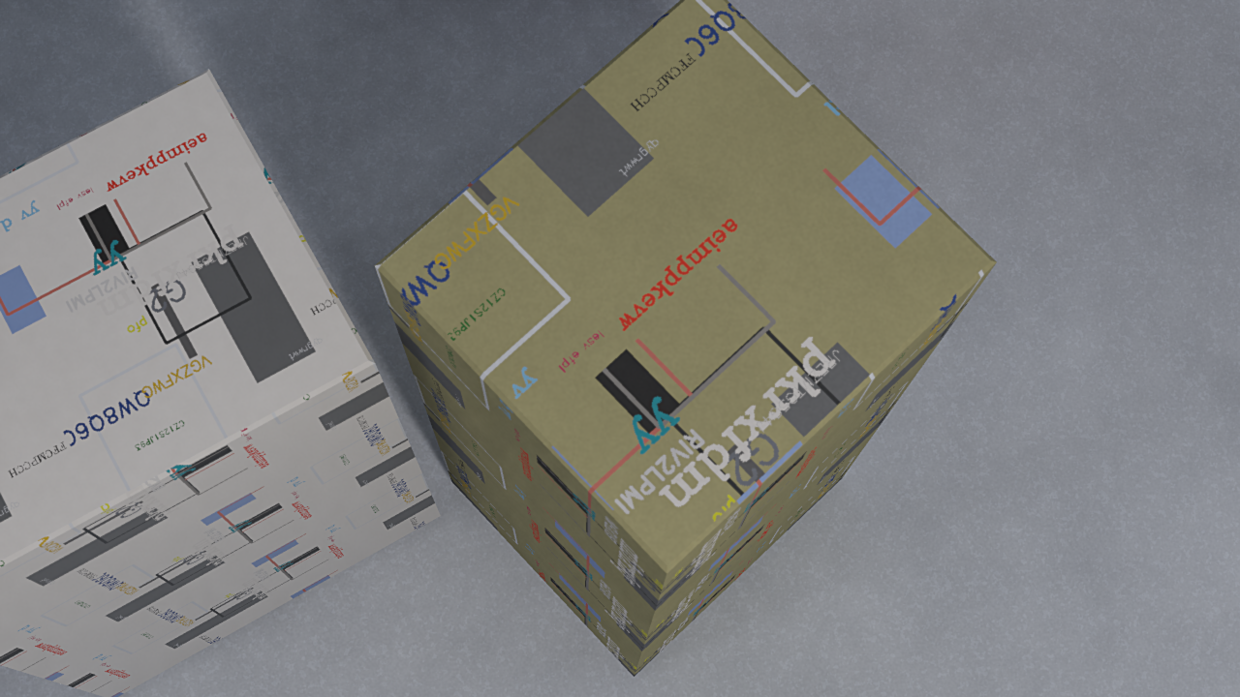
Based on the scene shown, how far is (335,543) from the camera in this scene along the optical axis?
0.456m

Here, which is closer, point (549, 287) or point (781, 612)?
point (549, 287)

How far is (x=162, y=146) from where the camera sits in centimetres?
34.6

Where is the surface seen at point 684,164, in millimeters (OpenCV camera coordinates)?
(11, -31, 316)

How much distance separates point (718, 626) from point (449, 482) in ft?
0.259

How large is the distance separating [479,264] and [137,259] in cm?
7.0

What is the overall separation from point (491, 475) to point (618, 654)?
0.089 m

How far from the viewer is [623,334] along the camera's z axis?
0.308 m

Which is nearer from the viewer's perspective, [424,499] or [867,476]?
[424,499]

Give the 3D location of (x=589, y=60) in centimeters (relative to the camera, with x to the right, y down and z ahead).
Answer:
(-0.8, -8.0, 52.9)

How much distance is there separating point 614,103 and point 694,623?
0.206m

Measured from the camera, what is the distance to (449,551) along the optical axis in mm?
494

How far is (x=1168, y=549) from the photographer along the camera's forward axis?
0.498 metres

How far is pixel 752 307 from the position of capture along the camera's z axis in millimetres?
310

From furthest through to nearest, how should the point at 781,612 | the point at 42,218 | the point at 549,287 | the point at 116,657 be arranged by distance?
the point at 781,612 > the point at 116,657 > the point at 42,218 > the point at 549,287

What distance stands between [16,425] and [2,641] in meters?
0.061

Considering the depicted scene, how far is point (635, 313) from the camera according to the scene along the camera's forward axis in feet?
1.015

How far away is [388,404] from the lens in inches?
14.47

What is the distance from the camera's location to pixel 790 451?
0.998ft

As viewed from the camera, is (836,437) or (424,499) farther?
(424,499)

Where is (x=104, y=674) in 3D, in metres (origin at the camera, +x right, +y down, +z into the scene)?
(-0.121, 0.077, 0.449)

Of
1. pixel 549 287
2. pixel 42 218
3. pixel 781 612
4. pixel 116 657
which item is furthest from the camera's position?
pixel 781 612

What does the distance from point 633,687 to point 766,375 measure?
0.198 metres
